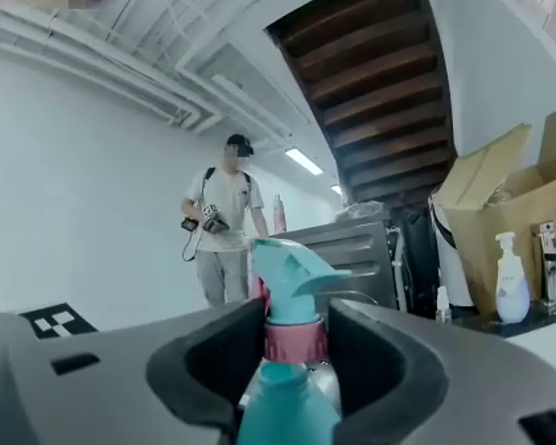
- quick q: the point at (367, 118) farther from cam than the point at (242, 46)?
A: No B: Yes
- B: Yes
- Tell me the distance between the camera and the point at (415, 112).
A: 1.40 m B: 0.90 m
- A: 1.40 m
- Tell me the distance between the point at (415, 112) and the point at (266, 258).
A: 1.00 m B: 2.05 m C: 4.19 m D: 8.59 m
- B: 2.05 m
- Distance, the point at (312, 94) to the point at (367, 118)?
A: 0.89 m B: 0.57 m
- B: 0.57 m
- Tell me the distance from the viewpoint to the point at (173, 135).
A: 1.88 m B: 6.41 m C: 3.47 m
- A: 1.88 m
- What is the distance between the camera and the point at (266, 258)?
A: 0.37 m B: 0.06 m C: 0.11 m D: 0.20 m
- C: 0.11 m
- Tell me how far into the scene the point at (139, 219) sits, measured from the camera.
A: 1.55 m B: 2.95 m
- A: 1.55 m
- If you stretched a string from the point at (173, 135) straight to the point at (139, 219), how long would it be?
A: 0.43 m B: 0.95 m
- B: 0.95 m
